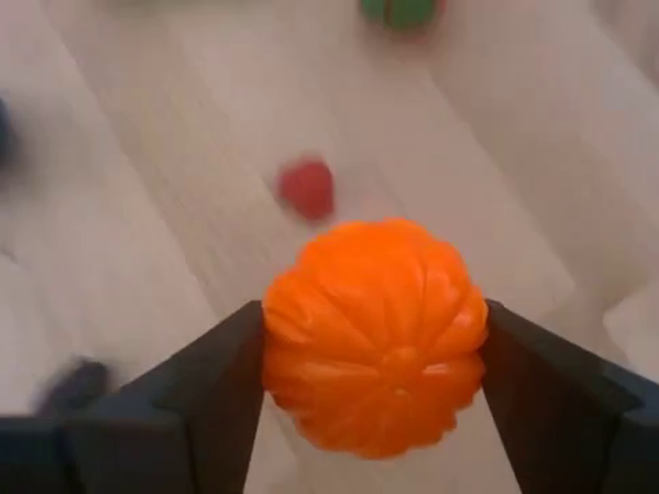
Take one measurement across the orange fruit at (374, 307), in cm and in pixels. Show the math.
Physical size ≈ 5.1 cm
Opposite edges: (374, 221), (374, 457)
Size in pixels = 457 - 221 = 236 px
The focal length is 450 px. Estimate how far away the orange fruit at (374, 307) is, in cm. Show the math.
Depth = focal length · physical size / size in pixels = 450 · 5.1 / 236 = 9.7 cm
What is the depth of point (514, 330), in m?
0.090
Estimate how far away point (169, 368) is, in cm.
6.6
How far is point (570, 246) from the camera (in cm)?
20.1
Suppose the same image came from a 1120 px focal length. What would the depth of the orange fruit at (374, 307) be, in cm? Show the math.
Depth = focal length · physical size / size in pixels = 1120 · 5.1 / 236 = 24.2 cm
